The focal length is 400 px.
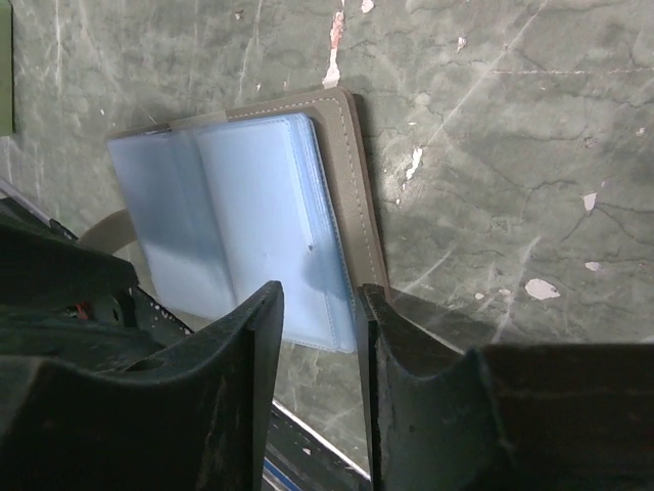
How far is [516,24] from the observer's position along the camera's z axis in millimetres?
96

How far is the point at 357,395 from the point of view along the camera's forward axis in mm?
182

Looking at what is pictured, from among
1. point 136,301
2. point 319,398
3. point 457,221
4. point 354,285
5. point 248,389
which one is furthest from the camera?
point 136,301

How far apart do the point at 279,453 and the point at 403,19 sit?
23.8 centimetres

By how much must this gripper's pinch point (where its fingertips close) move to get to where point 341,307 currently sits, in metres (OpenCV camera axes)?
(0.006, 0.008, 0.004)

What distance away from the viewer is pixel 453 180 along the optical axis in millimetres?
119

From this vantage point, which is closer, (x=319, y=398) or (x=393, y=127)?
(x=393, y=127)

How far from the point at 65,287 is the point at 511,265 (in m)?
0.194

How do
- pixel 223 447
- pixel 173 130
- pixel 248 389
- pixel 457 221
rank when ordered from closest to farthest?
pixel 223 447
pixel 248 389
pixel 457 221
pixel 173 130

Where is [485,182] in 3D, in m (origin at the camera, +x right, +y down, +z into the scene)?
(0.043, -0.017, 0.114)

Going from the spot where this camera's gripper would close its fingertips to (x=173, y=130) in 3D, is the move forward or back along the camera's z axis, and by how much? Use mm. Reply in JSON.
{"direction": "forward", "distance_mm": 26}

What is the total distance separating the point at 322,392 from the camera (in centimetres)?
19.7

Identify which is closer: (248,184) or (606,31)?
(606,31)

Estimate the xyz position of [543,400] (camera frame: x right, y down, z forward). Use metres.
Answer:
(0.016, 0.012, 0.031)

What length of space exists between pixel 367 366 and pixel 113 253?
23.2 cm

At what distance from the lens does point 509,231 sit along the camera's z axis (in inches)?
4.52

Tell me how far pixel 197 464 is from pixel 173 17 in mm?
167

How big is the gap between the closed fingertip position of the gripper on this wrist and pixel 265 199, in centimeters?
4.0

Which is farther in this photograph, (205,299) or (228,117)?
(205,299)

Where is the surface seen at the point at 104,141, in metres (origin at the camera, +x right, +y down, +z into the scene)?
(-0.134, -0.059, 0.232)

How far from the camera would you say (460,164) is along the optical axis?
0.381 feet

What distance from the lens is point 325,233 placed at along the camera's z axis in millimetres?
141

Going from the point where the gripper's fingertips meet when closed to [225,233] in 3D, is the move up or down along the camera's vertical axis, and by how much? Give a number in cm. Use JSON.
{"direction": "up", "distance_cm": 2.1}

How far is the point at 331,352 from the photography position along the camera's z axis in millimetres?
181

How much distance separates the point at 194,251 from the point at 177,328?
9.6 cm

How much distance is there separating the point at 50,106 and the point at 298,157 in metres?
0.220

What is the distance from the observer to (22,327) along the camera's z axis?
14.8 centimetres
